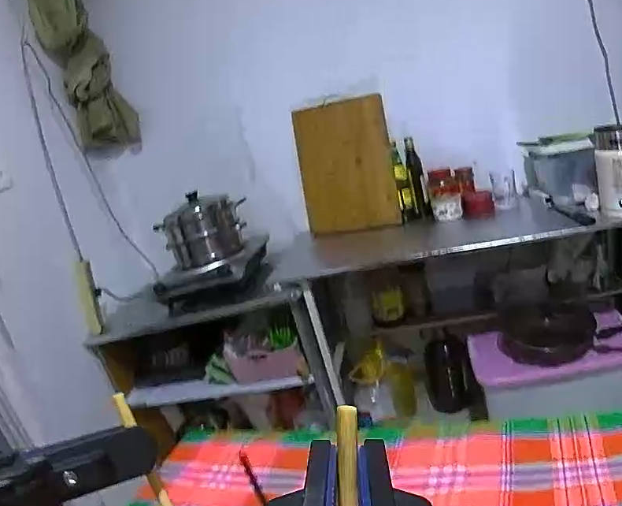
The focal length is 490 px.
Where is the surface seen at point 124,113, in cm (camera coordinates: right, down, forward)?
(-70.3, -54.7, 170.1)

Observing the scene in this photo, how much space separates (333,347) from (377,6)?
1150 mm

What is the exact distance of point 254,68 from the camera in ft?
5.35

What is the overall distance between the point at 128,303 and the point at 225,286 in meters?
0.48

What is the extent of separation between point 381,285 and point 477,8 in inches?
40.28

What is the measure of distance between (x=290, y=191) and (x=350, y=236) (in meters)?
0.31

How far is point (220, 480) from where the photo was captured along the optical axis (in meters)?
0.58

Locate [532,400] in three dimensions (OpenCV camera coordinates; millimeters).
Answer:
(645, 413, 1255)

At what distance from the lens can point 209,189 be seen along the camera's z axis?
1.78 metres

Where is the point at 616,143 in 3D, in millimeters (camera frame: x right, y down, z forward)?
(784, -322, 1070)

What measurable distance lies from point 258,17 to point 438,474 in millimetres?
1573

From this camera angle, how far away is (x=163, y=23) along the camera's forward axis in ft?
5.32

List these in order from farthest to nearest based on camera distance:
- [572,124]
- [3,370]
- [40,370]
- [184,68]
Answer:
[184,68] → [572,124] → [40,370] → [3,370]

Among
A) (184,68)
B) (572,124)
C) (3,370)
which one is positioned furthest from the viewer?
(184,68)

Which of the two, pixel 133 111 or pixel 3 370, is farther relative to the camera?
pixel 133 111

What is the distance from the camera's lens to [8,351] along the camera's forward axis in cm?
117.8

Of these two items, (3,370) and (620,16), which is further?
(620,16)

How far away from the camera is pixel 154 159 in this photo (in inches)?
70.03

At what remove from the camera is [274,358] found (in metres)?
1.38

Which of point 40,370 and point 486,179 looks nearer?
point 40,370

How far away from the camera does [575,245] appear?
4.749 ft

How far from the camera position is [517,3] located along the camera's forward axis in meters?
1.39

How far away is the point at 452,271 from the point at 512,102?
0.62 metres
